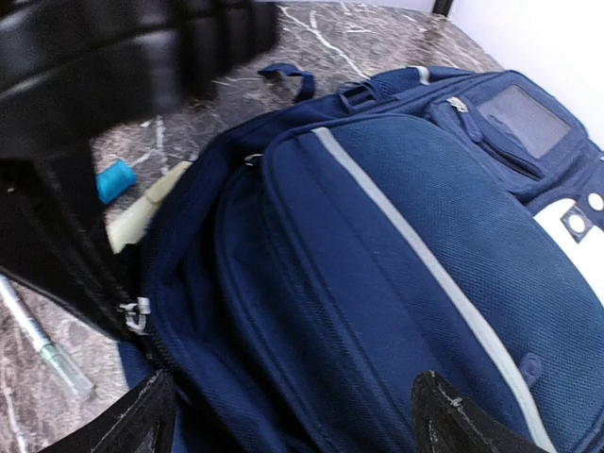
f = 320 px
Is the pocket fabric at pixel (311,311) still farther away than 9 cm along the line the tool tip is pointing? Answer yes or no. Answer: no
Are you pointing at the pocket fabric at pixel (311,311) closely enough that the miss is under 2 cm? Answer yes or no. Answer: yes
